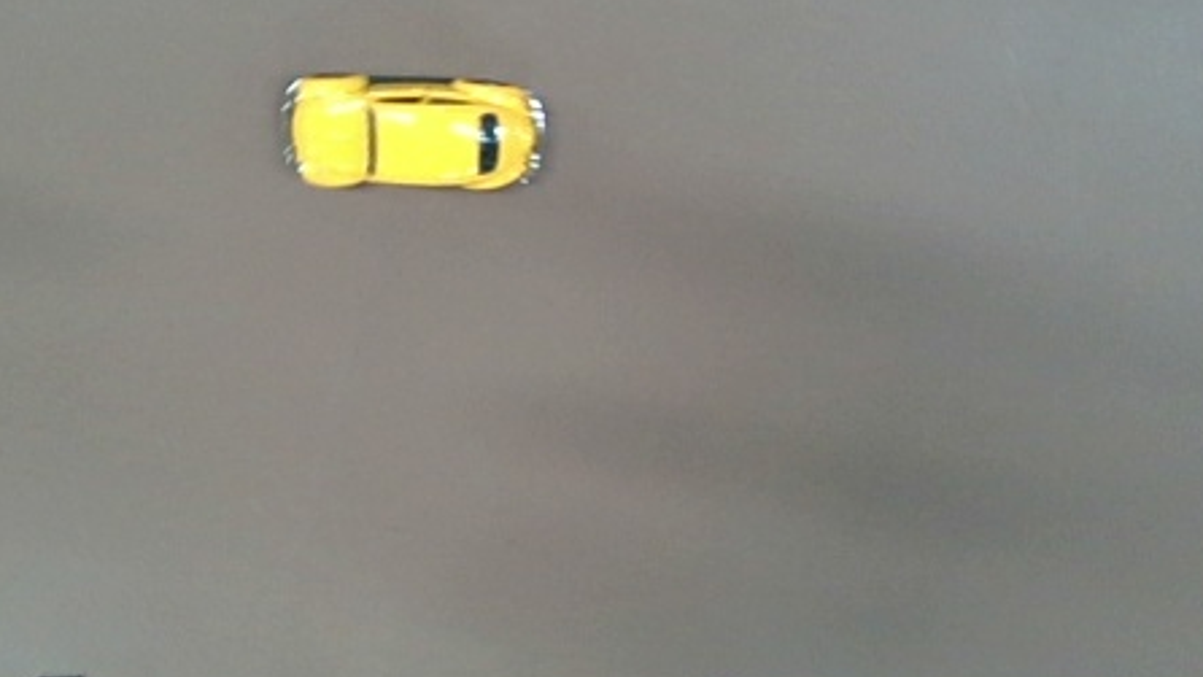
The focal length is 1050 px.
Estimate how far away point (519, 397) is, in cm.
51.7
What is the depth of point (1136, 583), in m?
0.54
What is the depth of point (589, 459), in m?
0.53
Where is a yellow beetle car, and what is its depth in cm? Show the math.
Position in the image: (427, 133)
Endpoints: (284, 130), (542, 135)
Size in pixels = sqrt((542 - 284)^2 + (135 - 130)^2) = 258 px
Physical size ≈ 11.2 cm
Depth = focal length * physical size / size in pixels = 1050 * 11.2 / 258 = 45.6 cm
